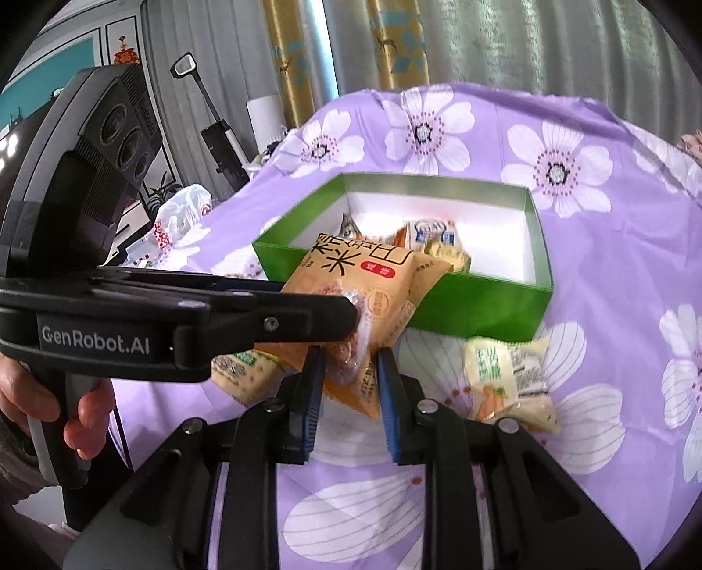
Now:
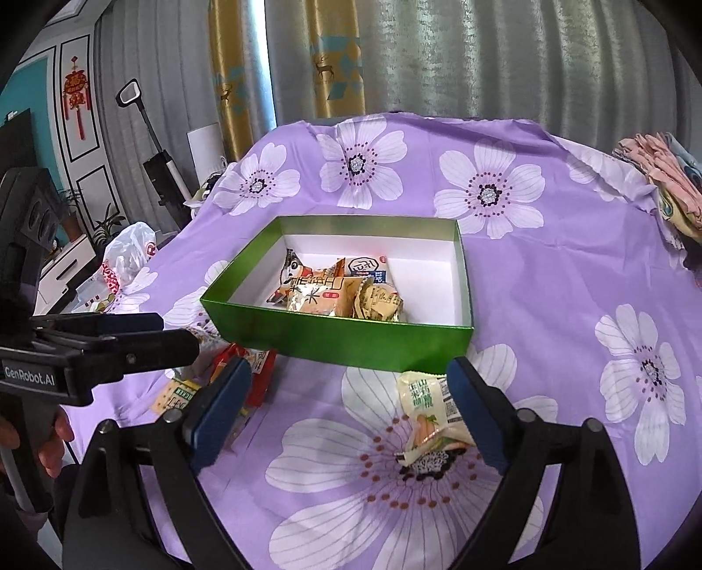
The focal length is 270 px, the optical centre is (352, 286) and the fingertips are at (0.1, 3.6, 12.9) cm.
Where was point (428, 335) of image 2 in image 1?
[501, 297]
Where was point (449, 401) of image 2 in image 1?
[520, 373]
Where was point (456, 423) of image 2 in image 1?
[528, 399]
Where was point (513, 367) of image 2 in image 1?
[583, 349]
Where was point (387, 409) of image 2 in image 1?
[448, 378]
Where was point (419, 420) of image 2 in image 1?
[485, 392]
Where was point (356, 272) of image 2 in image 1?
[422, 232]
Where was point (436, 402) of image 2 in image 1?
[505, 374]
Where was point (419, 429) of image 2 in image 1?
[483, 402]
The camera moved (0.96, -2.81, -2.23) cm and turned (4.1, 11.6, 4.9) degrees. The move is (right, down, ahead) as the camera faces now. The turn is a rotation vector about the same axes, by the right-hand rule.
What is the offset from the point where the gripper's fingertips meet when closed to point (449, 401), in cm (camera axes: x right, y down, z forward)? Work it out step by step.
In image 1: (520, 373)
Lens distortion: too large to triangulate
Depth by eye ≈ 18.4 cm
Right of the camera ≈ 7.4 cm
Down from the camera ≈ 8.8 cm
From the fingertips = (right, down, depth) - fingertips = (7.4, 8.8, 18.4) - (0.1, 3.6, 12.9) = (7.3, 5.2, 5.5) cm
If I closed now, would that point be between the fingertips? no
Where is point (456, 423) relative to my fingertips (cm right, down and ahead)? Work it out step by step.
In image 1: (528, 399)
Lens distortion: too large to triangulate
Depth by eye ≈ 16.4 cm
Right of the camera ≈ 7.4 cm
Down from the camera ≈ 9.8 cm
From the fingertips = (right, down, depth) - fingertips = (7.4, 9.8, 16.4) - (0.1, 3.6, 12.9) = (7.3, 6.2, 3.5) cm
If I closed now, would that point be between the fingertips? no
